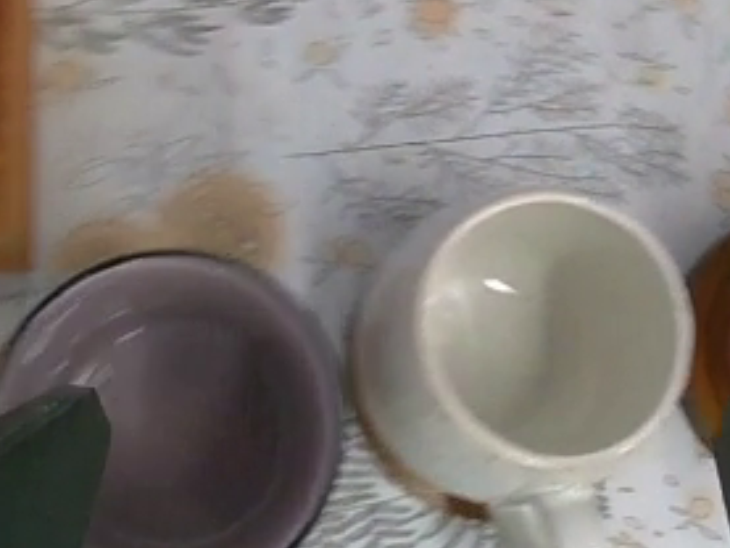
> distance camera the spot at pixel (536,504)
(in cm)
28.3 cm
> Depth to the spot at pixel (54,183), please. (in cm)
36.0 cm
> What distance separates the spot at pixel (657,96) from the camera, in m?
0.400 m
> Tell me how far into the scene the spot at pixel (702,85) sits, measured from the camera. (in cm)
40.4 cm
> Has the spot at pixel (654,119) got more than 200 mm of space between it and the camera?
yes
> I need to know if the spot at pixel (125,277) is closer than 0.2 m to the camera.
no
